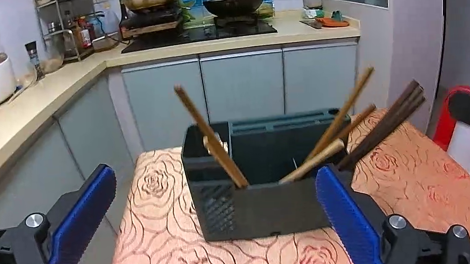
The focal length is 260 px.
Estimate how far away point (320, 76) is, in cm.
113.4
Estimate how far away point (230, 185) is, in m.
0.284
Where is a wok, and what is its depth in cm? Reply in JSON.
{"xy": [231, 5], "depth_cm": 115.3}
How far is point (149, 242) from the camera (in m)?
0.347
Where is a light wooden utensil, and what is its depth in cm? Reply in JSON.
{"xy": [336, 145], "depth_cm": 22.8}
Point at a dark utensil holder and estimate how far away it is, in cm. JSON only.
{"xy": [267, 147], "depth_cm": 31.1}
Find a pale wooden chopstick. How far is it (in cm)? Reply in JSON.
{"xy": [220, 155], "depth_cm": 24.6}
